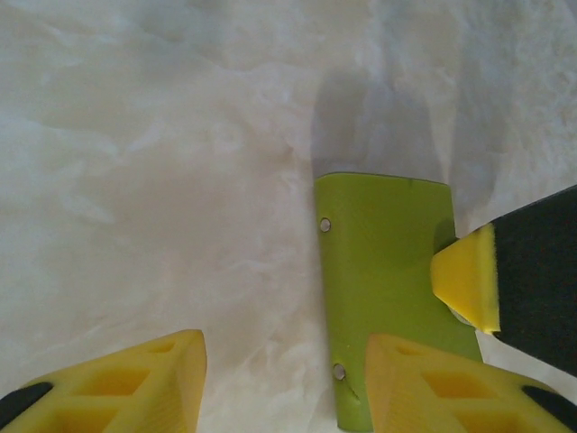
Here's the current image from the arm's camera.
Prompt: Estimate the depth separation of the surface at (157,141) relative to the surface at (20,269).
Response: 1.2 inches

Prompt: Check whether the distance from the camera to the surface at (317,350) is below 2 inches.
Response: Nope

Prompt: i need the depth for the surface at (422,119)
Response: 8.6 inches

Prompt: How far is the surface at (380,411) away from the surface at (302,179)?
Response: 4.3 inches

